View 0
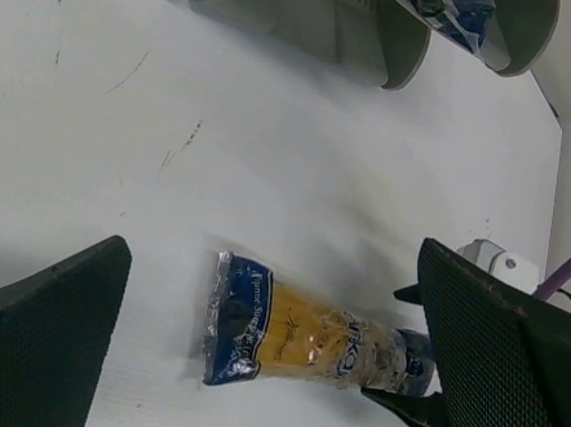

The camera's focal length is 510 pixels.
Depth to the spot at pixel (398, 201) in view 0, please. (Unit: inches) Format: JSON {"value_in": 19.8}
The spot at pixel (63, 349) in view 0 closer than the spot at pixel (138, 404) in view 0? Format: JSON {"value": true}
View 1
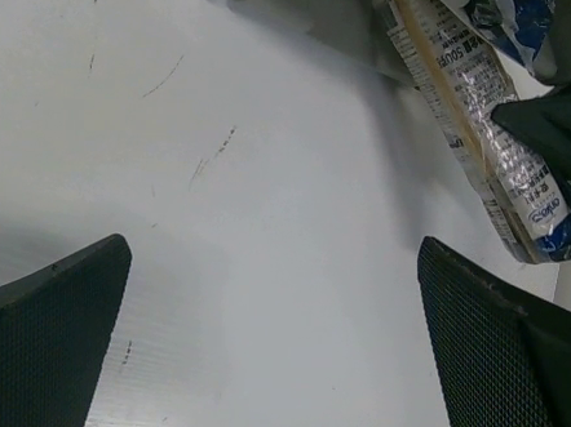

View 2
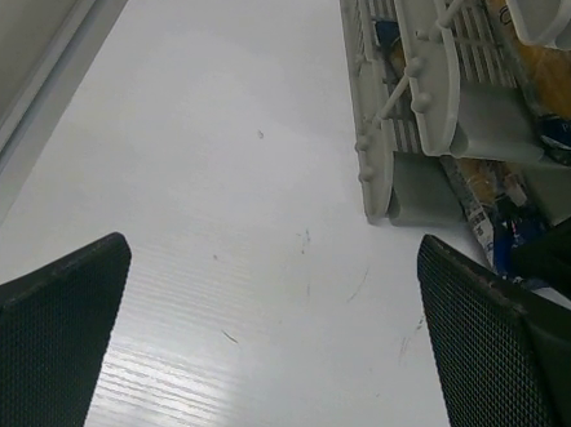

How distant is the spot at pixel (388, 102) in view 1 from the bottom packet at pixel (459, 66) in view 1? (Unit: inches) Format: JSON {"value_in": 3.7}
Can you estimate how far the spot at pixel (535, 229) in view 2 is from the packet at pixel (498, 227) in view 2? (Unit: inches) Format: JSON {"value_in": 1.1}
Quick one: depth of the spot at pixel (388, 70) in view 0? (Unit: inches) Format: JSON {"value_in": 17.6}
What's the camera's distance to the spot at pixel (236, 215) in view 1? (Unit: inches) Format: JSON {"value_in": 12.4}
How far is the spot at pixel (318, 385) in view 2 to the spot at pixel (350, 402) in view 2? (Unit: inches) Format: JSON {"value_in": 1.0}
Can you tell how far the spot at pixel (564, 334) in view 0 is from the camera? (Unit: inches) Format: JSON {"value_in": 3.0}
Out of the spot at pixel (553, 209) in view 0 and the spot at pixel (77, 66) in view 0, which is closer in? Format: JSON {"value": "spot at pixel (77, 66) in view 0"}
